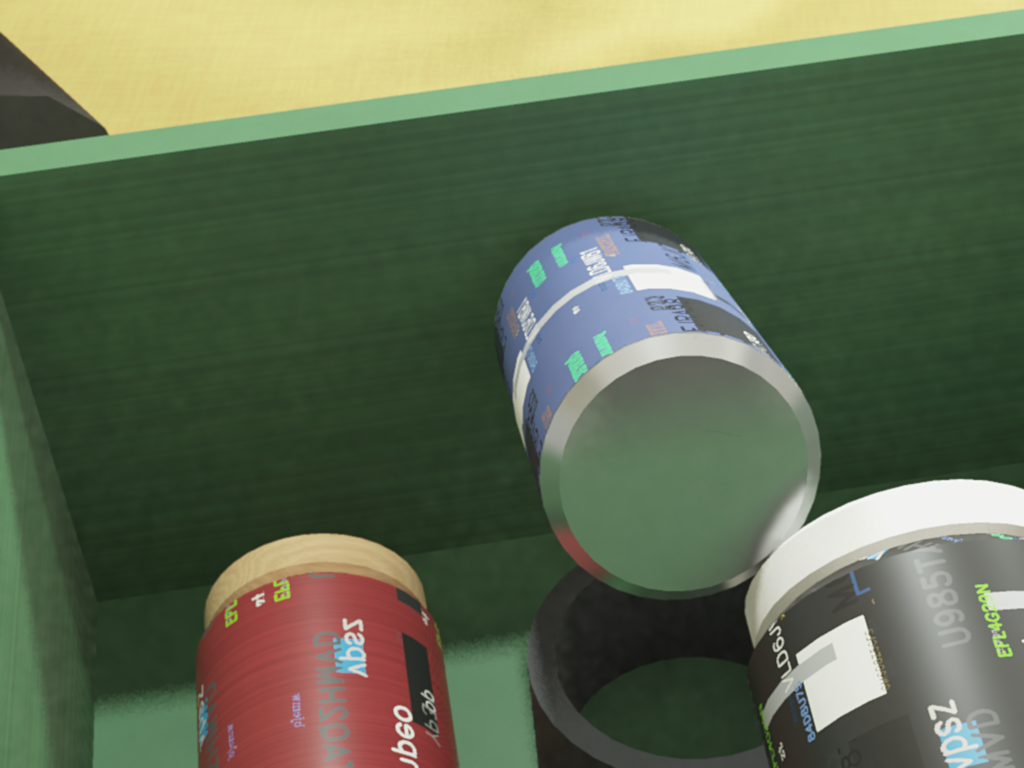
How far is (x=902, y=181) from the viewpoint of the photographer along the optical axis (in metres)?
0.583

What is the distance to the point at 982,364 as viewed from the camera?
63.5 centimetres

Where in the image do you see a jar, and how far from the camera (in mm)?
(322,662), 531 mm

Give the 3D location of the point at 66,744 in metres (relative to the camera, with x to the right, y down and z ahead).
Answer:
(-0.125, 0.101, 0.564)

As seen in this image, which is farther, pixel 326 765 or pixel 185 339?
pixel 185 339

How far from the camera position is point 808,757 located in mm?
438

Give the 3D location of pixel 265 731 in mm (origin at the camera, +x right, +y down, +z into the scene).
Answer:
(-63, 89, 518)

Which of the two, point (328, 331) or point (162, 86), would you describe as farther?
point (162, 86)

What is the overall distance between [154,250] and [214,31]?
1.229ft

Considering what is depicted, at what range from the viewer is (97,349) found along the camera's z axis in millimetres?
583

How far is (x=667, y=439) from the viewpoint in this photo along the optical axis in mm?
461

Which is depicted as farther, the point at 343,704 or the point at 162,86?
the point at 162,86

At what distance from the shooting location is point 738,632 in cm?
60.2

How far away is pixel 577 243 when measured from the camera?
545 millimetres

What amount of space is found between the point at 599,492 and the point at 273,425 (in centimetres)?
17.5

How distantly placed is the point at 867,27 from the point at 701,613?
369 mm

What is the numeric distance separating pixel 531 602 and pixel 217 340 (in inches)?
5.21

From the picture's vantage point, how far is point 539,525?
65.5cm
